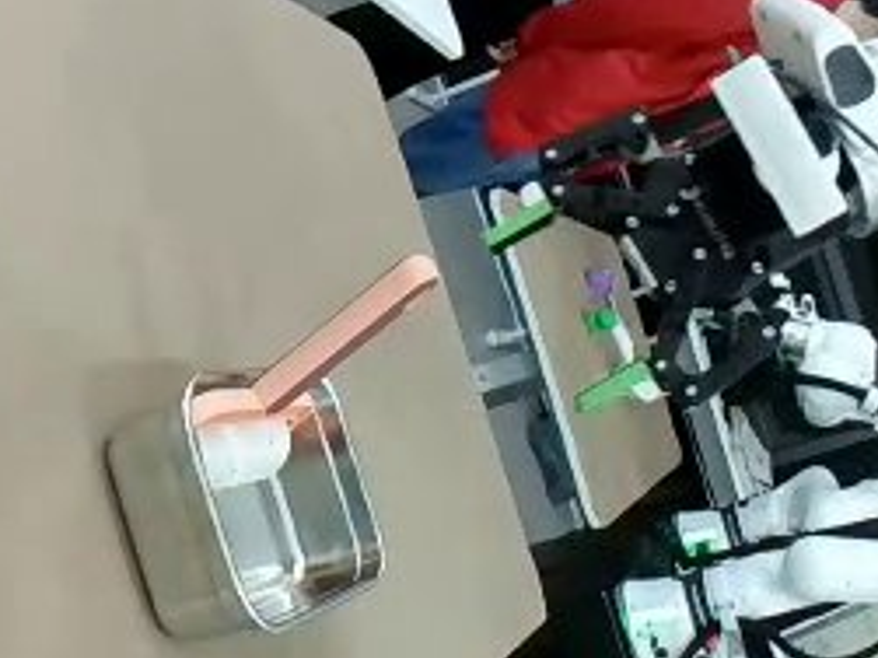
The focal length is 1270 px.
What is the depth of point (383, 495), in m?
0.902
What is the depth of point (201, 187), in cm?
77.9
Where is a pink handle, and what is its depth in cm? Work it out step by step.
Location: (411, 281)
Endpoints: (259, 404), (432, 261)
Span in pixels = sqrt((432 - 259)^2 + (404 - 261)^2) = 224 px
Physical span: about 11.1 cm
Distance = focal length * physical span / span in pixels = 1270 * 11.1 / 224 = 62.9 cm
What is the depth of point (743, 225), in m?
0.562
